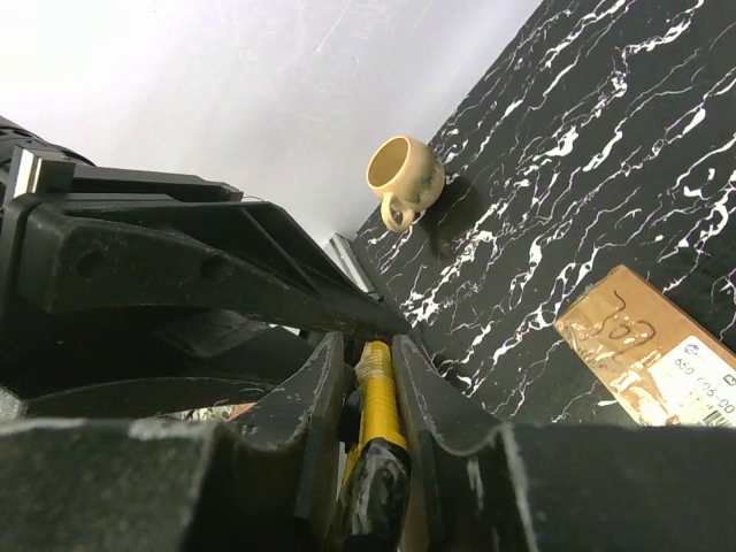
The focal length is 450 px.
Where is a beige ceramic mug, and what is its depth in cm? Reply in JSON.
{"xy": [404, 175], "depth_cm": 59.8}
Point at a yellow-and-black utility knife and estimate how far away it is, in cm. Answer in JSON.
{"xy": [375, 408], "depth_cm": 11.0}
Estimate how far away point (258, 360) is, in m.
0.161
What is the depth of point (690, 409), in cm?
27.7
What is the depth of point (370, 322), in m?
0.167
